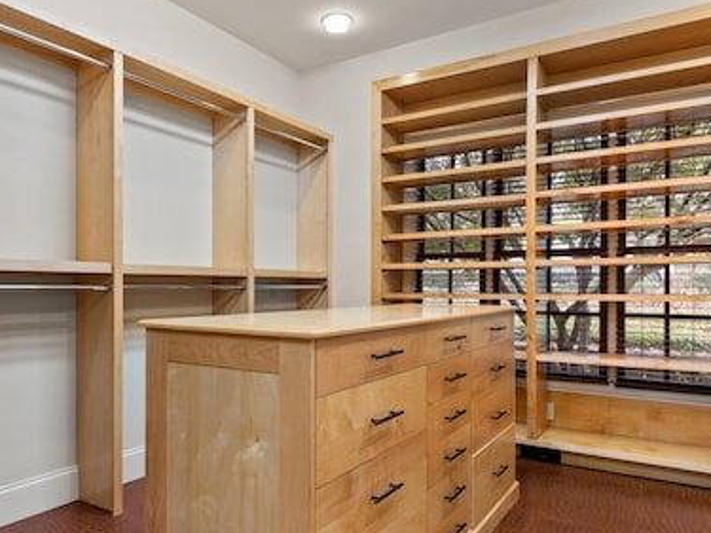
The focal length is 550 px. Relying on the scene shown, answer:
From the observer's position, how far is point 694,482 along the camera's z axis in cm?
310

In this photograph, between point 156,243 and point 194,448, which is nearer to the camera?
point 194,448

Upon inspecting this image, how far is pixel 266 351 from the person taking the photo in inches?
53.6

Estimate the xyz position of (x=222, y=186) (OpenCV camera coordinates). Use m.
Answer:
(-0.87, -0.51, 3.59)

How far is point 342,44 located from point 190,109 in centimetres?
131

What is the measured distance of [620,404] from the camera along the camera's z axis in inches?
141

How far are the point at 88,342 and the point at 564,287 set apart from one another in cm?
293

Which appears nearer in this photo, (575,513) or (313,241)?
(575,513)

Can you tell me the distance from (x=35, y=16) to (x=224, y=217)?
5.06 feet

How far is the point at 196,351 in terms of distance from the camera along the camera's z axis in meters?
1.47

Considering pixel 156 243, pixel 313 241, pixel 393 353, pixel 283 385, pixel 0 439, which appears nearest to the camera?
pixel 283 385

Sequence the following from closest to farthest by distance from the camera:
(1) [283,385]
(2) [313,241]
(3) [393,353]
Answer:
(1) [283,385] < (3) [393,353] < (2) [313,241]

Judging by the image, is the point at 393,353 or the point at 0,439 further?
the point at 0,439

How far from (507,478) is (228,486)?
68.4 inches

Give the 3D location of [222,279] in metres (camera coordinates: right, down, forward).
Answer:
(-0.87, 0.09, 3.54)

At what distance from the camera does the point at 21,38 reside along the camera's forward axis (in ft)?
7.89

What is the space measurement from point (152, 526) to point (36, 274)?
144 cm

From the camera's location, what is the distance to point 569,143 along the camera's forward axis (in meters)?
3.82

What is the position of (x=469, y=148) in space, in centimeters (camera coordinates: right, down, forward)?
(79, -82, 403)

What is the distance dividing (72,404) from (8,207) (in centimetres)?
102

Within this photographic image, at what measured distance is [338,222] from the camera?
4.33 meters

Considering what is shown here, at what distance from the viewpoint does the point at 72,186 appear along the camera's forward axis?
9.03 feet

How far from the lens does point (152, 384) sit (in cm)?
155
